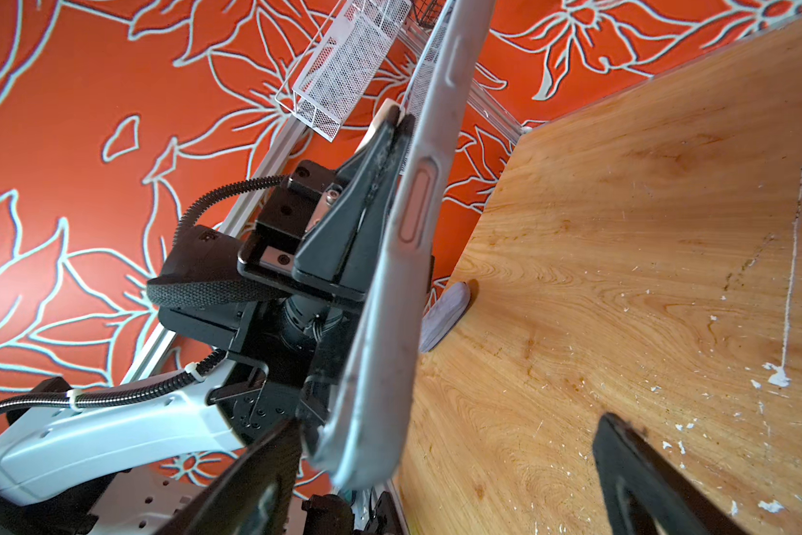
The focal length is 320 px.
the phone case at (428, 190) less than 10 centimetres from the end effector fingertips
Yes
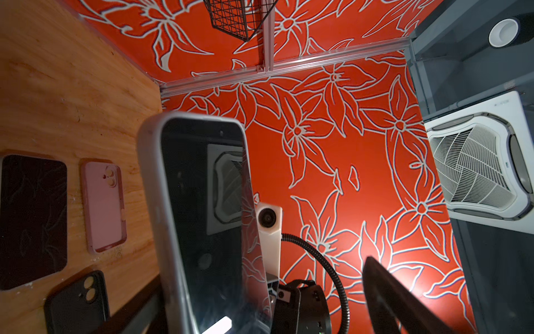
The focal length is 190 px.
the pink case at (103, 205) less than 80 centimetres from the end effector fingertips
Yes
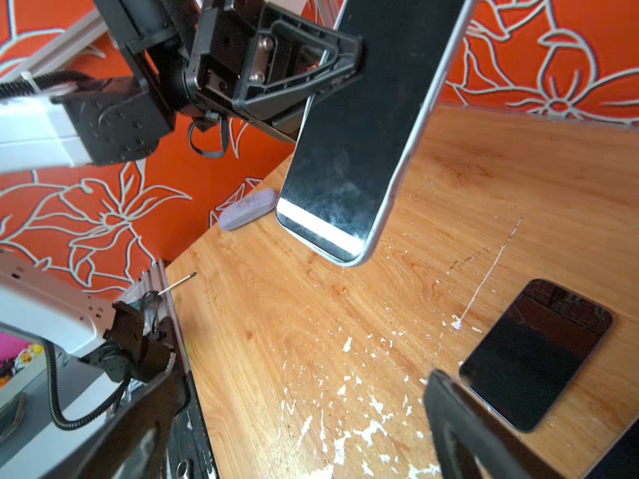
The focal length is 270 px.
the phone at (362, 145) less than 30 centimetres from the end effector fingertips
Yes
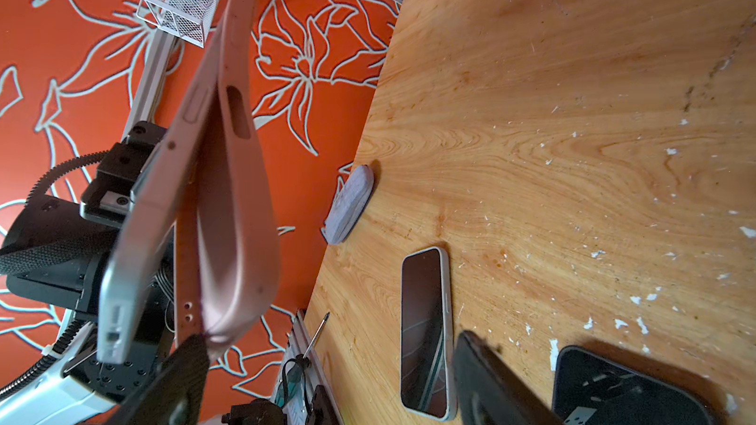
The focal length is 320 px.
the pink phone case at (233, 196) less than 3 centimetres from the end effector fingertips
No
